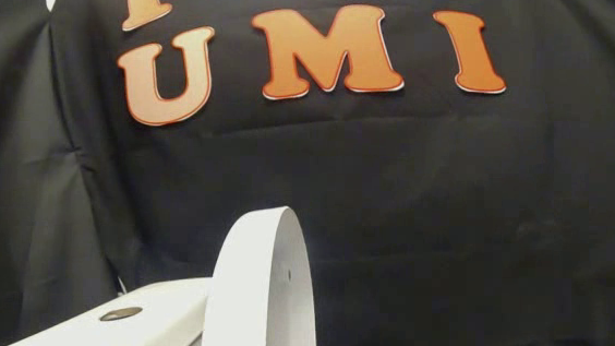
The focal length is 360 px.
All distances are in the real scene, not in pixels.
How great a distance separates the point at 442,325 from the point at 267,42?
1.084 metres

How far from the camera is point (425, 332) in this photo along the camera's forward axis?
0.947 m

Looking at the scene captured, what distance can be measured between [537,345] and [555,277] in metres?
0.277

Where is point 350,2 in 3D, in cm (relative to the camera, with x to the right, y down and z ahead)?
(14.8, -59.9, 96.5)

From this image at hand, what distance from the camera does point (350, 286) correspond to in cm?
97.1

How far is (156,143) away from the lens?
3.362ft

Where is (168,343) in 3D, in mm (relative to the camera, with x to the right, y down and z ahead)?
(-126, 176, 273)

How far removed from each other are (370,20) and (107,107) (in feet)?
2.850

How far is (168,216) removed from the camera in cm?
101.7

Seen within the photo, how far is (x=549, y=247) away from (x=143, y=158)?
4.261 feet

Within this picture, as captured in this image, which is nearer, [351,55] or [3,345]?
[3,345]

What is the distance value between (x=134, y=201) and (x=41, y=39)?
2.565ft

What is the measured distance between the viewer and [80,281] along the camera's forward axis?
2.869 ft

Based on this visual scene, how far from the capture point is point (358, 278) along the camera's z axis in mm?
969

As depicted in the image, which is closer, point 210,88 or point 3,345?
point 3,345

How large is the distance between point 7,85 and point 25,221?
48.6 cm

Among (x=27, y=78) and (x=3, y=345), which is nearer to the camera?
(x=3, y=345)

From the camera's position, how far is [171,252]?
3.340 feet

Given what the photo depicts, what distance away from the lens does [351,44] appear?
0.963 meters

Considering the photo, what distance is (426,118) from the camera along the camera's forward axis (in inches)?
37.41

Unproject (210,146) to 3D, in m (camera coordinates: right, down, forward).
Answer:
(-0.272, -0.093, 1.005)
